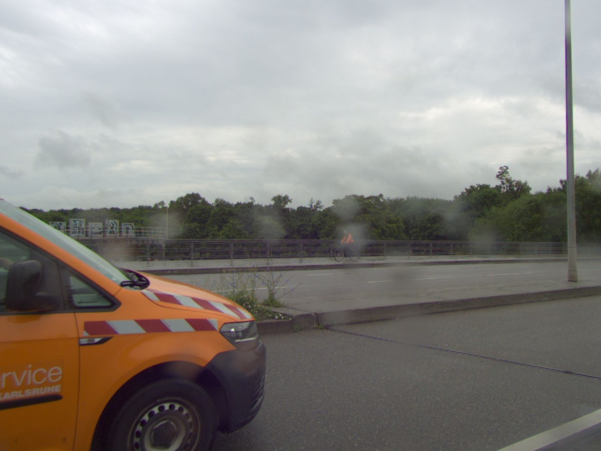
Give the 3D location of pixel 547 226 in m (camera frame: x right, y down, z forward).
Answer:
(27.44, 0.09, 47.17)

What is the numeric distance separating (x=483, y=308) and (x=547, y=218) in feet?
173

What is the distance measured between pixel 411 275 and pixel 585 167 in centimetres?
5140

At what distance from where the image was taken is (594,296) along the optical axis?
29.8 feet

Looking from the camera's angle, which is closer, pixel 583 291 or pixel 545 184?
pixel 583 291

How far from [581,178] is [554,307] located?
4776 cm

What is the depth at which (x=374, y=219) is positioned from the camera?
79.0 m

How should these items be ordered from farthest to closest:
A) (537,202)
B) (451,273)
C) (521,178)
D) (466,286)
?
(521,178) → (537,202) → (451,273) → (466,286)

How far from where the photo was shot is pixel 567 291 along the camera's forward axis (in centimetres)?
954

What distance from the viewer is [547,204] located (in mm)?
45356

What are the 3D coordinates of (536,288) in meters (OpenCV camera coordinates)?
(5.12, 1.31, 9.19)

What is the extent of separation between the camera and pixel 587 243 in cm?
4514

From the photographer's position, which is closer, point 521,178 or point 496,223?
point 496,223

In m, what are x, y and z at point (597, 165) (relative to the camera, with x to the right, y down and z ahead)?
(36.72, -7.15, 52.48)

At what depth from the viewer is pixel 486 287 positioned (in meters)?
8.63

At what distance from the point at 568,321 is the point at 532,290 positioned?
8.95 ft

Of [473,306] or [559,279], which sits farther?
[559,279]

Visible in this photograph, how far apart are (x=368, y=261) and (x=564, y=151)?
1223 centimetres

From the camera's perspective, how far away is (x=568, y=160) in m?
11.3

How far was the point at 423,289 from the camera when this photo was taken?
8.00 meters

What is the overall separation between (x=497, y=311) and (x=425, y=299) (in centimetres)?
116

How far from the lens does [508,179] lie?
68.4m

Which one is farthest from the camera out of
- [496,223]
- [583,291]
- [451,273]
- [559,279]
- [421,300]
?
[496,223]
